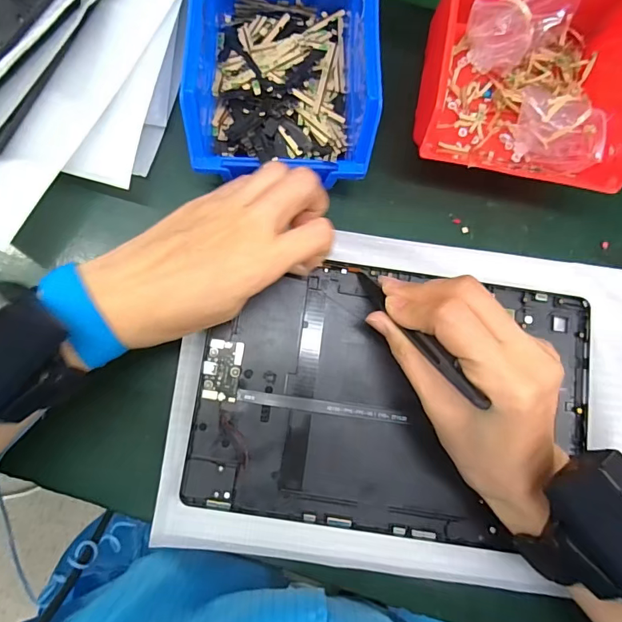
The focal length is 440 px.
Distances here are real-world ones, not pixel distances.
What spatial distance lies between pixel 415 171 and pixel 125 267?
0.203 meters

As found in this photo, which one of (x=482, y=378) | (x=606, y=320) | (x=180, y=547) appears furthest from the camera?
(x=606, y=320)

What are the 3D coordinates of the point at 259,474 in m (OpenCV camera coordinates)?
(-0.032, 0.097, 0.267)

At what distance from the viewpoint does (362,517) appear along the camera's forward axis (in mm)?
271

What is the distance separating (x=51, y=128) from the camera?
10.23 inches

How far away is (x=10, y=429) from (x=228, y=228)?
14.6cm

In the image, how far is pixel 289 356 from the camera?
0.906 feet

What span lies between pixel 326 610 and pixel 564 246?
0.861 feet

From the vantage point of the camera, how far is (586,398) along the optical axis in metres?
0.288

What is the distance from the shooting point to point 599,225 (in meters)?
0.307

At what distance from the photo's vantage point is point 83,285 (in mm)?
208

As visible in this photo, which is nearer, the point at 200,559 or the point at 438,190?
the point at 200,559

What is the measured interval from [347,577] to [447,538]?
0.068 meters

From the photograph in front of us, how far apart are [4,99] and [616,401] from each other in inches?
16.21

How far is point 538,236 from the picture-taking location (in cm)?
30.4

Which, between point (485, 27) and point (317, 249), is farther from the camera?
point (485, 27)

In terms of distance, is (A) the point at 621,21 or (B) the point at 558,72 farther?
(B) the point at 558,72

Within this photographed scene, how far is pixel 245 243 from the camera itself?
0.730 feet

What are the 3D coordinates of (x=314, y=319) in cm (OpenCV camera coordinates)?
(0.1, 0.5, 28.0)

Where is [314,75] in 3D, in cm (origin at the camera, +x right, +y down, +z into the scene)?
(0.1, -15.4, 27.6)

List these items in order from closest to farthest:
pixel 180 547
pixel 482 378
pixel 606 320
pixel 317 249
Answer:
1. pixel 482 378
2. pixel 317 249
3. pixel 180 547
4. pixel 606 320

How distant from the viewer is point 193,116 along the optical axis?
0.229m

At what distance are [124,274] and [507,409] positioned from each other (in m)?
0.190
